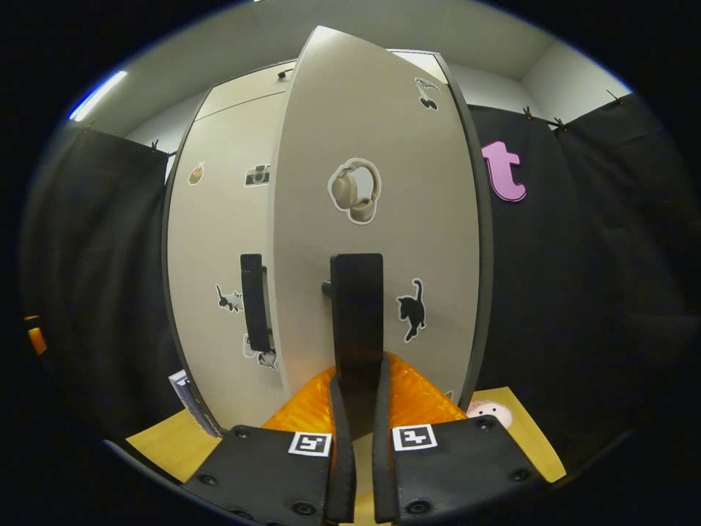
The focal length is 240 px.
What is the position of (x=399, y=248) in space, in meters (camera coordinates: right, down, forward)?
(0.031, -0.011, 0.143)

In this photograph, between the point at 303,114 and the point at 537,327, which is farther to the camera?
the point at 537,327

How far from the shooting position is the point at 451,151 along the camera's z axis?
0.498 feet

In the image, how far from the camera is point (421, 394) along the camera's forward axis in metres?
0.09

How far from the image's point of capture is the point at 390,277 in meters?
0.14

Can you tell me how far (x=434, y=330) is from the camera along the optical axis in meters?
0.15

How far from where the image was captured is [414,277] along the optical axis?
14.6cm

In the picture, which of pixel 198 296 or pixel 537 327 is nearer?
pixel 198 296

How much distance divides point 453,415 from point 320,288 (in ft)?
0.31

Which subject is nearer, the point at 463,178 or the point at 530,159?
the point at 463,178

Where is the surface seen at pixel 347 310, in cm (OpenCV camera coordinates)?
(-0.2, 2.6, 11.1)

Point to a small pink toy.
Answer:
(490, 415)

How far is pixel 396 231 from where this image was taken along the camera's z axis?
5.57 inches

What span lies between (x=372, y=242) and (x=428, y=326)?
0.08 metres

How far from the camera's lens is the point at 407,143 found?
0.14 metres

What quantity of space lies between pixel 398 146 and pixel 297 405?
0.592 ft

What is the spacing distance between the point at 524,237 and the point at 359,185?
68.0cm

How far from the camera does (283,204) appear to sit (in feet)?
0.37
